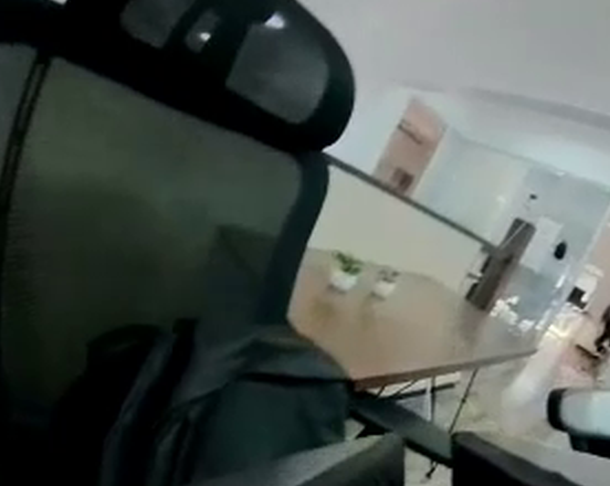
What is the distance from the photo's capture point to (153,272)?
0.395 metres

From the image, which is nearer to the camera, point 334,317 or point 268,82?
point 268,82

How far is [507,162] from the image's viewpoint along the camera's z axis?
12.389ft

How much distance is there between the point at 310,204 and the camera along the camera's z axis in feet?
1.830

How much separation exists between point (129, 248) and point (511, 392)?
2.965m

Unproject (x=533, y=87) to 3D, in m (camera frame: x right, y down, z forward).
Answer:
(1.569, -1.209, 1.939)

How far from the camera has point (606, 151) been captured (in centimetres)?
231.3

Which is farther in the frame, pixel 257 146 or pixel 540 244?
pixel 540 244

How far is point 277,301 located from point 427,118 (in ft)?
14.048

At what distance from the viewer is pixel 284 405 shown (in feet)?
0.946

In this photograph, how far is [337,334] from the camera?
573 millimetres

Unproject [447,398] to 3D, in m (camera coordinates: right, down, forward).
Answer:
(0.862, 1.008, 1.844)

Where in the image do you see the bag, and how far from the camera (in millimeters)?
(233, 398), 264 millimeters

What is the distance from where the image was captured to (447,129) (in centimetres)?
425.6

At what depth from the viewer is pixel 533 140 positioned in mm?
3092

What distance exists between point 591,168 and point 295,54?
12.575ft

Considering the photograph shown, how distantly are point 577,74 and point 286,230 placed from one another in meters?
2.440

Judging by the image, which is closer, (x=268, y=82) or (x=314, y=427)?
(x=314, y=427)
